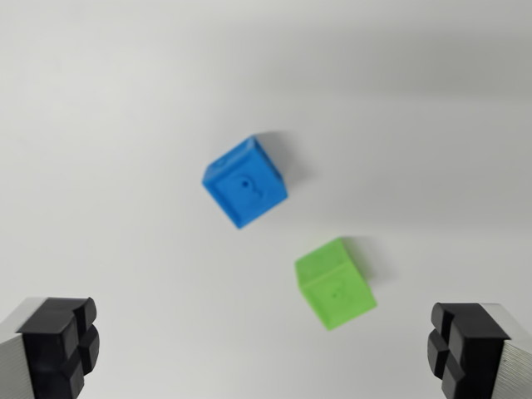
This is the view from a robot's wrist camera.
If this camera image were flipped horizontally twice, which side of the green cube seen at (333, 286) would the blue cube seen at (243, 180) be on: right or left?
A. left B. right

A.

Sweeping your eyes across the image from right to left, which do you reach first, the blue cube seen at (243, 180) or the green cube seen at (333, 286)?
A. the green cube B. the blue cube

A.

